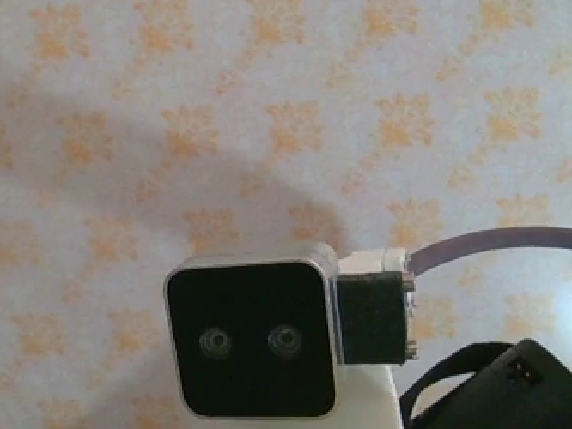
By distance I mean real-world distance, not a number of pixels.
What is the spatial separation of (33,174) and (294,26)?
0.267 m

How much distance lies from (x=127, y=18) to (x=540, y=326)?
475 millimetres

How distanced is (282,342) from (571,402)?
0.115 meters

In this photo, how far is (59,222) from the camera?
0.612m

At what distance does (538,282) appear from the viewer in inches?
25.96

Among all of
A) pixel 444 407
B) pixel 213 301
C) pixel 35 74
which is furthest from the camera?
pixel 35 74

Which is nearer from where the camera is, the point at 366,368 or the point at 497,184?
the point at 366,368

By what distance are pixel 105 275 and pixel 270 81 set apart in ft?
0.769

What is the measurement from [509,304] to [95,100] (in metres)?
0.427

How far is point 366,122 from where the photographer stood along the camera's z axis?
61.6 cm

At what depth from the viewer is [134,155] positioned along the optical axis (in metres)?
0.606

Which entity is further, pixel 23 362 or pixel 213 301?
pixel 23 362

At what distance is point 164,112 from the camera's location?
1.969 ft

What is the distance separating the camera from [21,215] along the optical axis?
0.608m

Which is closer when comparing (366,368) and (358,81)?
(366,368)

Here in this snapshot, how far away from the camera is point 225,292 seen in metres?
0.172

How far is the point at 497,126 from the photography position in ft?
2.050

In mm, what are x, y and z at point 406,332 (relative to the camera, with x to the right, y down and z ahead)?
(30, 30, 174)

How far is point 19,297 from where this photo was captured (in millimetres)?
623

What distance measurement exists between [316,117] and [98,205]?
21.3 centimetres

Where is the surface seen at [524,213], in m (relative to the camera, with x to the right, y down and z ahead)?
(0.213, 0.001, 0.644)

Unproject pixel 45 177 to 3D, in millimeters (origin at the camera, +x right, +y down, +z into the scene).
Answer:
(-221, -34, 603)

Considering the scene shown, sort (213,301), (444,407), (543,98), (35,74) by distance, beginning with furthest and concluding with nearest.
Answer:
(543,98), (35,74), (444,407), (213,301)
